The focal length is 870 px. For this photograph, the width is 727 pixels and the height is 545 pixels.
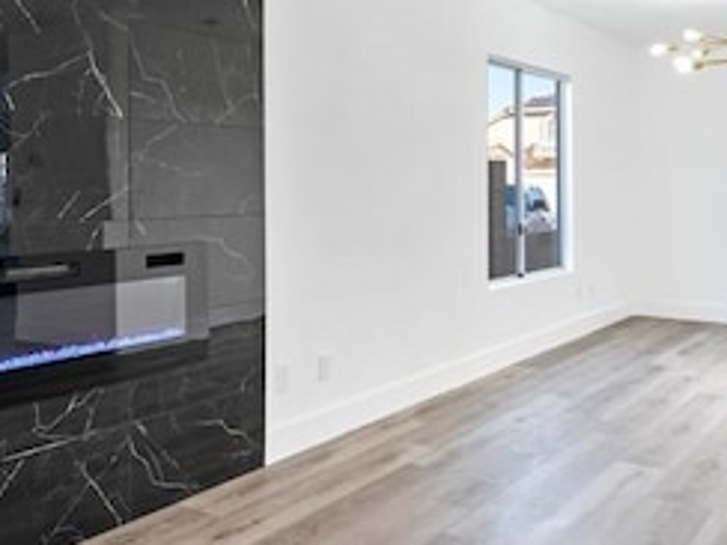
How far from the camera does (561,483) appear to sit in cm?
401

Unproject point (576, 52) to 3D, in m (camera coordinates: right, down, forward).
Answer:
(1.80, -1.90, 7.39)

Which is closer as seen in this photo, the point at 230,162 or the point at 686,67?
the point at 230,162

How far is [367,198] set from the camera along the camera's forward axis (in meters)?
4.74

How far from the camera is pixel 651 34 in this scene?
25.9 ft

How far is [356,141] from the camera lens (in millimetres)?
4629

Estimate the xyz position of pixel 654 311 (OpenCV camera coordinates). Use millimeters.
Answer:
(2830, 336, 8896)

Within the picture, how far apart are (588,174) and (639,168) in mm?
1341

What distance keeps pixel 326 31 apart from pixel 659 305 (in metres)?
5.65

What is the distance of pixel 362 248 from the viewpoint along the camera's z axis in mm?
4709

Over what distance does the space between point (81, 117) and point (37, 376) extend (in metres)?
0.95

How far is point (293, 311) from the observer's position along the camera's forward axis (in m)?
4.25

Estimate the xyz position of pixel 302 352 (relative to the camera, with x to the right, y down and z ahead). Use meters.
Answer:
(-0.32, 0.38, 4.33)

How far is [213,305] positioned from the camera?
377 cm

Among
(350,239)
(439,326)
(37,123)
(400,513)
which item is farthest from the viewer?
(439,326)

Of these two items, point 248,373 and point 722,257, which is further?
point 722,257

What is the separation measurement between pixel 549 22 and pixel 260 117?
3.73 m

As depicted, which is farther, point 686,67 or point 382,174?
point 686,67

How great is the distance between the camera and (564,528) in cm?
352

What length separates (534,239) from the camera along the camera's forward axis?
7.15 metres

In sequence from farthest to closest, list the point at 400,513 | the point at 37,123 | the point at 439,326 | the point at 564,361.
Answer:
the point at 564,361 > the point at 439,326 > the point at 400,513 > the point at 37,123

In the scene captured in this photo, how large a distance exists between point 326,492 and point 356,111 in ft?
6.48

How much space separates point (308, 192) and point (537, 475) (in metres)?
1.70
